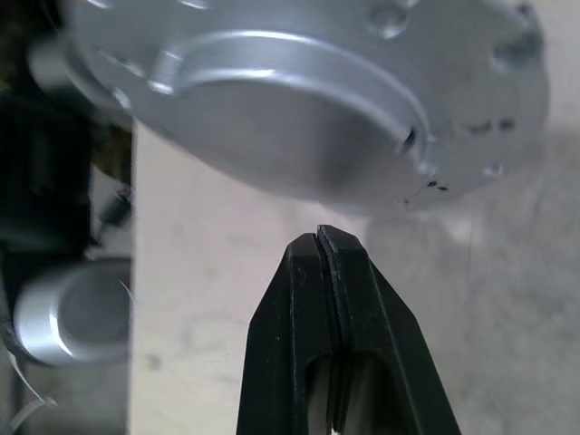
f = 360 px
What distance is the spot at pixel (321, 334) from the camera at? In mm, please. 60
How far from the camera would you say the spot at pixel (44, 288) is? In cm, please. 30.8
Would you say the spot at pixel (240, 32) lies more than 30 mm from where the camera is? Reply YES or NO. YES
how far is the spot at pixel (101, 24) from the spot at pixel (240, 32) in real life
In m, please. 0.029
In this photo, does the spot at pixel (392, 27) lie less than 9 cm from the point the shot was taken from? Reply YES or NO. YES
